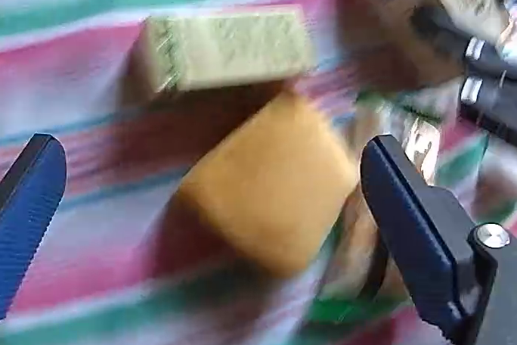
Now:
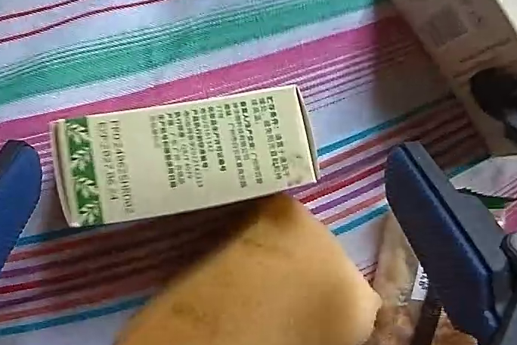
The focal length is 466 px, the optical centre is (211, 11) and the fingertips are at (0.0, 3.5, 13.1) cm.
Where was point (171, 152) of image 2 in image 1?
[222, 43]
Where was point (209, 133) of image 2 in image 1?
[245, 34]
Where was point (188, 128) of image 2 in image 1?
[232, 30]
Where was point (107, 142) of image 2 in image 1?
[181, 33]
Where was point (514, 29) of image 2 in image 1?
out of view
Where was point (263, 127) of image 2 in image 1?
[279, 32]
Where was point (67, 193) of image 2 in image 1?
[154, 66]
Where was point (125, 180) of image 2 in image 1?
[193, 58]
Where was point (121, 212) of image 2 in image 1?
[191, 80]
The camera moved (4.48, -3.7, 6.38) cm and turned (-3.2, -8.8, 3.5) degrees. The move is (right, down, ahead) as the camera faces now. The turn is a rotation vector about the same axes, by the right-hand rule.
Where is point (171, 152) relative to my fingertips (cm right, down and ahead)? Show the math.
Same point in image 1: (222, 43)
Lens distortion: small
With the camera's turn undone = (222, 43) rotated by (3.2, 8.8, -3.5) degrees = (295, 14)
Parallax in y = 14 - 152 = -138 px
Pixels from centre = 14 - 11 = 3 px
Depth = (focal length * move down - pixels from centre * move ahead) / parallax = (466 * (-3.7) - 3 * 6.38) / (-138) = (-1724.2 - 19.14) / (-138) = -1743.34 / (-138) = 12.6 cm
Right of the camera = (x - centre x) * depth / focal length = (171 - 211) * 12.6 / 466 = -1.1 cm
Down from the camera = (y - centre y) * depth / focal length = (152 - 11) * 12.6 / 466 = 3.8 cm
From the fingertips = (right, down, depth) - fingertips = (-1.1, 3.8, 12.6) - (0.0, 3.5, 13.1) = (-1.1, 0.3, -0.5) cm
If I closed now, would that point be between the fingertips? yes
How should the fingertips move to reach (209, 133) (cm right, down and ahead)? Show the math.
Same point in image 1: (245, 34)
Lens distortion: small
With the camera's turn undone = (245, 34) rotated by (3.2, 8.8, -3.5) degrees = (319, 4)
Parallax in y = 4 - 133 = -129 px
Pixels from centre = 4 - 11 = -7 px
Depth = (focal length * move down - pixels from centre * move ahead) / parallax = (466 * (-3.7) - (-7) * 6.38) / (-129) = (-1724.2 - (-44.66)) / (-129) = -1679.54 / (-129) = 13.0 cm
Right of the camera = (x - centre x) * depth / focal length = (209 - 211) * 13.0 / 466 = -0.1 cm
Down from the camera = (y - centre y) * depth / focal length = (133 - 11) * 13.0 / 466 = 3.4 cm
From the fingertips = (right, down, depth) - fingertips = (-0.1, 3.4, 13.0) - (0.0, 3.5, 13.1) = (-0.1, -0.1, -0.1) cm
If I closed now, would that point be between the fingertips? yes
